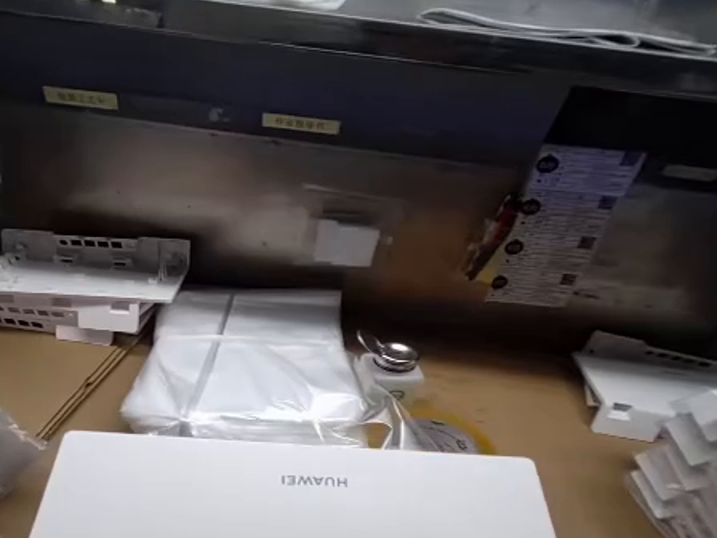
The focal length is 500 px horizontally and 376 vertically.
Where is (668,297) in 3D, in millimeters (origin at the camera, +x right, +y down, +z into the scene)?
(377, 53, 682)

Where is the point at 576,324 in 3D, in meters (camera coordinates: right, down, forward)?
(0.278, 0.099, 0.688)

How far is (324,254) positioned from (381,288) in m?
0.10

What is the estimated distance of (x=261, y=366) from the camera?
47.5 cm

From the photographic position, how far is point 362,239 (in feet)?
1.98

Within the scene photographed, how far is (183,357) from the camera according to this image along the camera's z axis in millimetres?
468

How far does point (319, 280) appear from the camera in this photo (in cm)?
63.6

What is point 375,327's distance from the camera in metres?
0.67

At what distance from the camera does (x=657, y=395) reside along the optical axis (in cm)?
57.0

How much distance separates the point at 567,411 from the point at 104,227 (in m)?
0.64

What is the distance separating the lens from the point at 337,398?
17.65 inches

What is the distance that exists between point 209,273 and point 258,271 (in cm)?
6.4

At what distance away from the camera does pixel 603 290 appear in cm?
66.9

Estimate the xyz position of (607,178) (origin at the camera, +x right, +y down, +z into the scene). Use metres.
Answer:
(0.235, -0.107, 0.567)

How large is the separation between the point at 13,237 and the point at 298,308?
364mm

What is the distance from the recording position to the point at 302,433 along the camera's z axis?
40.5 cm

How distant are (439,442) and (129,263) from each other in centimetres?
44.8

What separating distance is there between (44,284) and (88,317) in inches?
2.46
